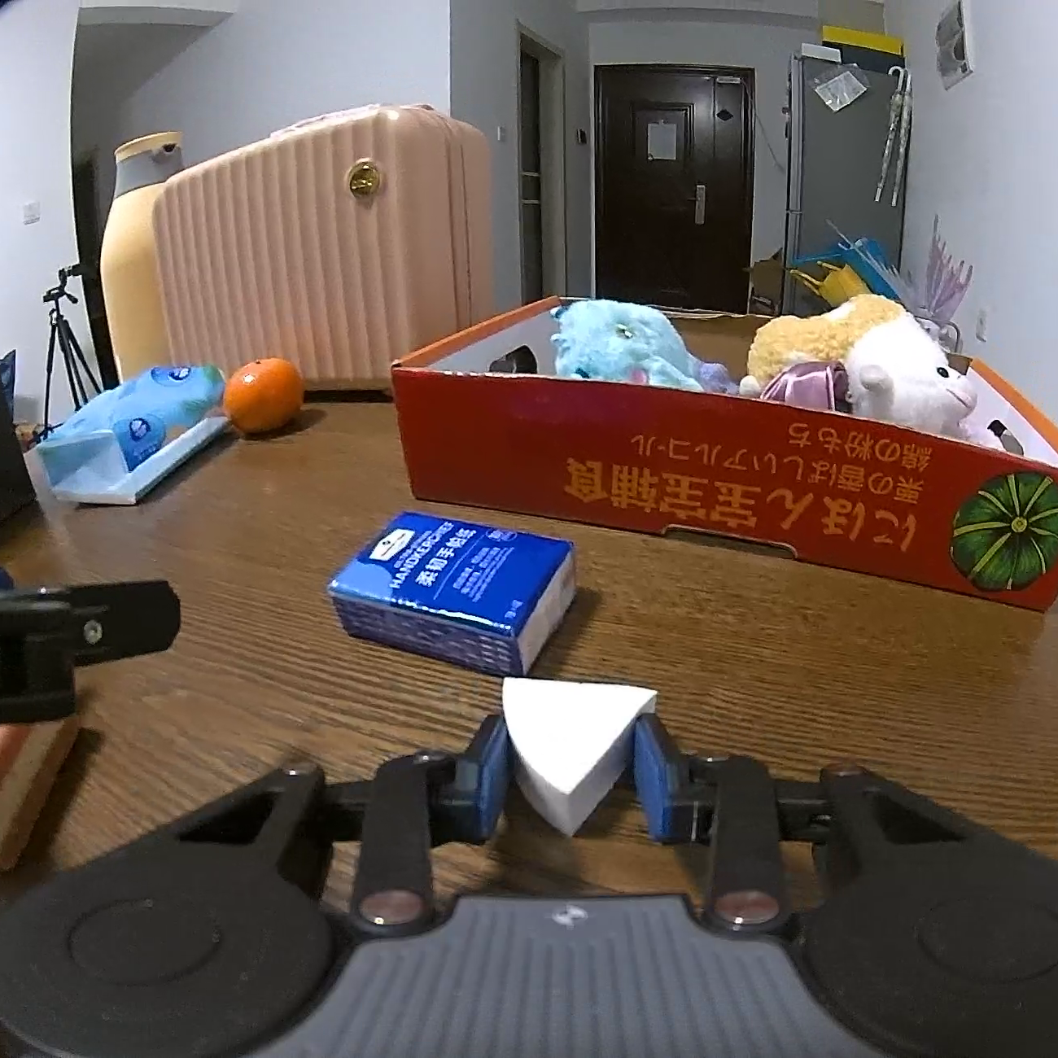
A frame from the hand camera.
yellow plush position in the image	824,334
white plush position in the image	909,379
